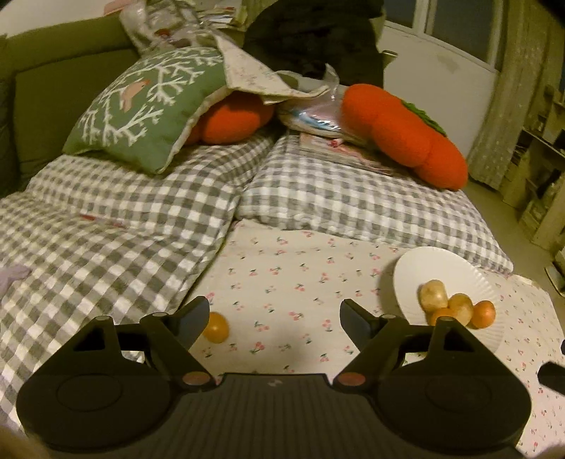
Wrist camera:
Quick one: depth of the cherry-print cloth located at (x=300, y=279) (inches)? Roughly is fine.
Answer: 14 in.
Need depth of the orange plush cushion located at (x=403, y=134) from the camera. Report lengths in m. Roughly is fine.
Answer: 0.44 m.
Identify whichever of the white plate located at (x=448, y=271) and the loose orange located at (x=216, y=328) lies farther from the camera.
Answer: The white plate.
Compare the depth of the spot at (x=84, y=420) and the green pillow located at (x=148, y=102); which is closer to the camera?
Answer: The spot at (x=84, y=420).
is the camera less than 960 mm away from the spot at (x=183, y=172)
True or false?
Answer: True.
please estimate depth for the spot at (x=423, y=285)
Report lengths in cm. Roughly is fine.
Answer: 33 cm.
